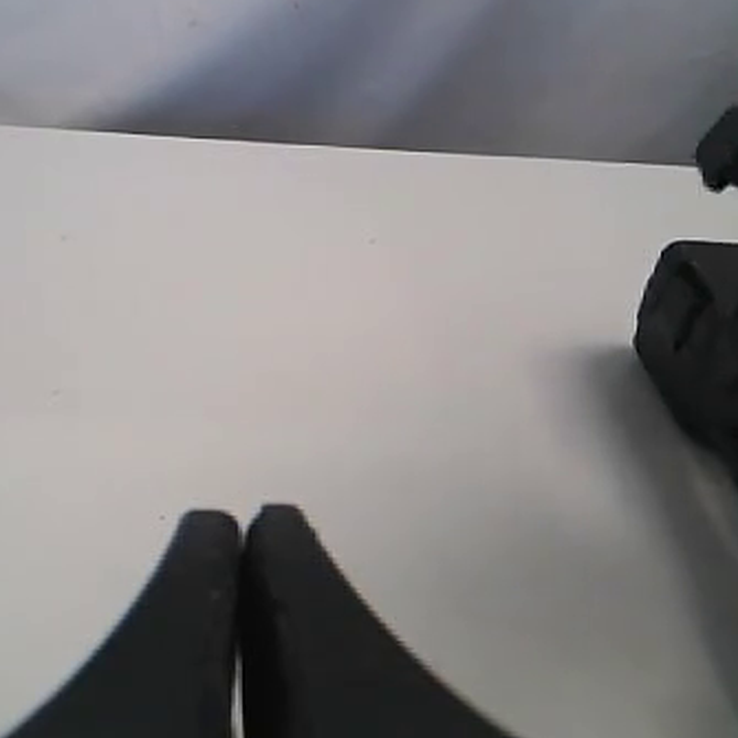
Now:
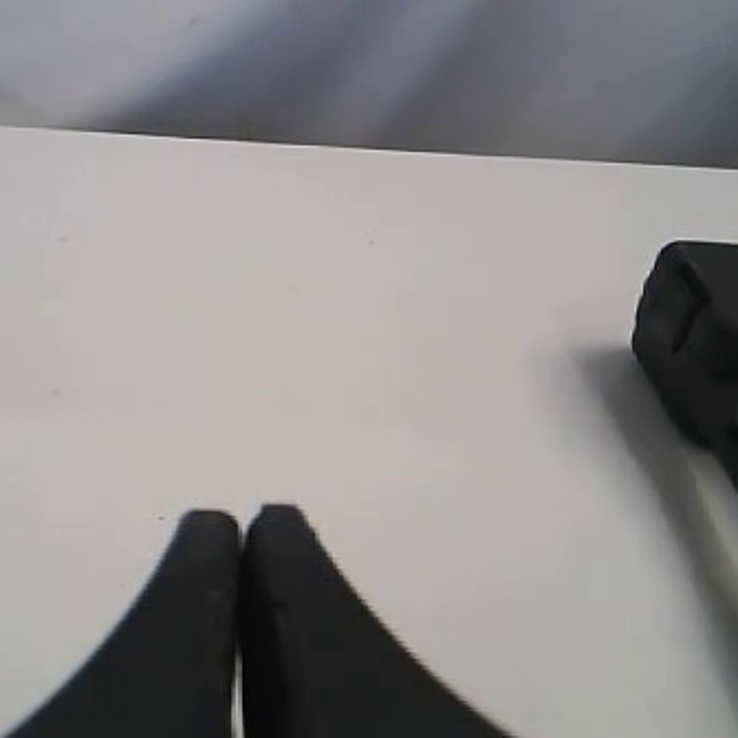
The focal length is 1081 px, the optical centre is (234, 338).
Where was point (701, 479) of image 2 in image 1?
[703, 479]
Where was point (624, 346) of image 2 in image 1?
[626, 346]
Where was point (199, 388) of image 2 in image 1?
[197, 389]
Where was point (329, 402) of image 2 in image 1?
[328, 402]
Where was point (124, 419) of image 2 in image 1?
[122, 420]
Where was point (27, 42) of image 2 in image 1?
[26, 44]
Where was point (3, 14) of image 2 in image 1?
[1, 15]
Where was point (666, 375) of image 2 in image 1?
[667, 375]
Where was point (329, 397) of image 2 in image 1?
[328, 398]
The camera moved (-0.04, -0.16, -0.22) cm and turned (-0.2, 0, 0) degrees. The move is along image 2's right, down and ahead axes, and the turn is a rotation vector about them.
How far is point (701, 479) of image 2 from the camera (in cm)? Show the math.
Same point in image 1: (703, 479)
Lens distortion: small
Corrected for the turn = (703, 479) rotated by (0.2, 0, 0) degrees = (703, 475)
Parallax in y = 475 - 479 = -4 px, too small to triangulate
Depth ~ 42.7 cm
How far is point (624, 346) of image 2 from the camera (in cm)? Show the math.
Same point in image 1: (626, 346)
Lens distortion: small
Corrected for the turn = (626, 346) rotated by (0.2, 0, 0) degrees = (626, 342)
Parallax in y = 342 - 346 = -4 px, too small to triangulate
Depth ~ 50.4 cm
